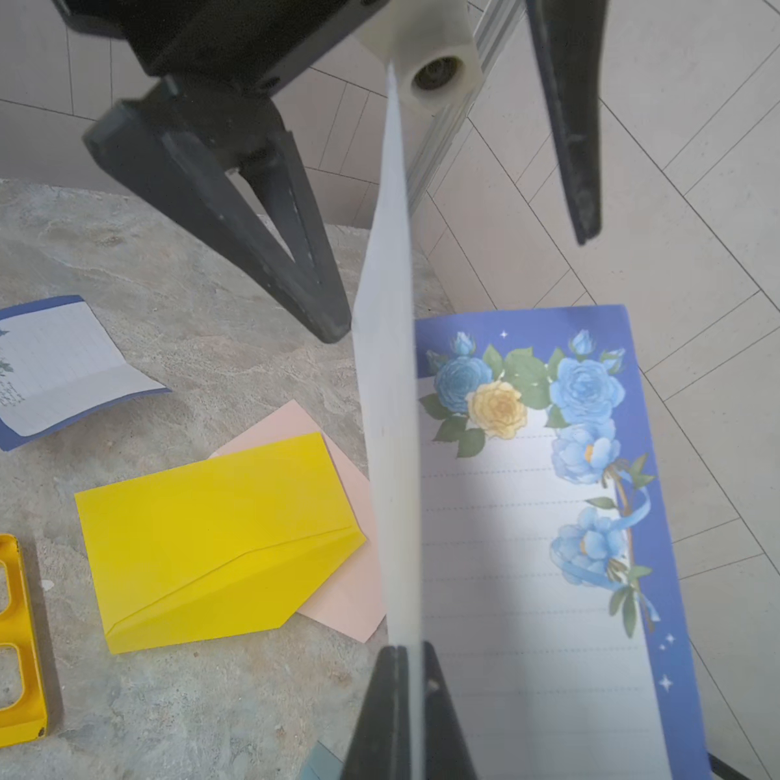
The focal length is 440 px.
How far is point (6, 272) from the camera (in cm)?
42.9
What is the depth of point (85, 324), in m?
0.439
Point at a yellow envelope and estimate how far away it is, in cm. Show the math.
Position in the image: (215, 540)
Endpoints: (203, 461), (246, 632)
Size in the image = sqrt((246 - 203)^2 + (632 - 461)^2) = 176 px
Real size: about 15.1 cm
Distance = focal length * real size / size in the image = 440 * 15.1 / 176 = 37.8 cm
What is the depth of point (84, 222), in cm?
49.9
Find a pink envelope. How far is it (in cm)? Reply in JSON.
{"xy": [345, 605], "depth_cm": 41.8}
